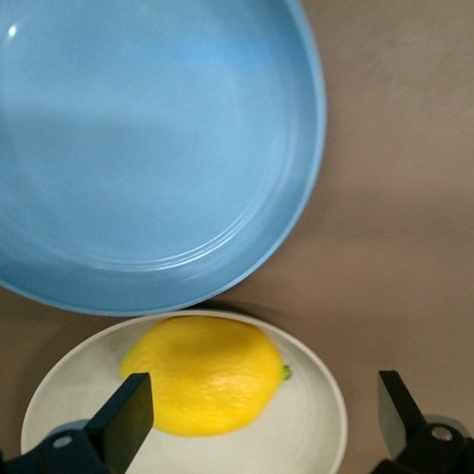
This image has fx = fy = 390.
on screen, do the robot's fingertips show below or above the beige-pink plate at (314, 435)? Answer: above
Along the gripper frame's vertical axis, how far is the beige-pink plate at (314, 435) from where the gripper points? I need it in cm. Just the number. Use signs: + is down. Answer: 8.2
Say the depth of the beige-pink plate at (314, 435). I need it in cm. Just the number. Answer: 25.3
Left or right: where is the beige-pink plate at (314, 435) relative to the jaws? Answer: right
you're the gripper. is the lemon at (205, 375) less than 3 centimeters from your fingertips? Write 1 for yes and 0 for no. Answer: 0
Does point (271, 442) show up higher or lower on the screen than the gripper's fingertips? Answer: lower
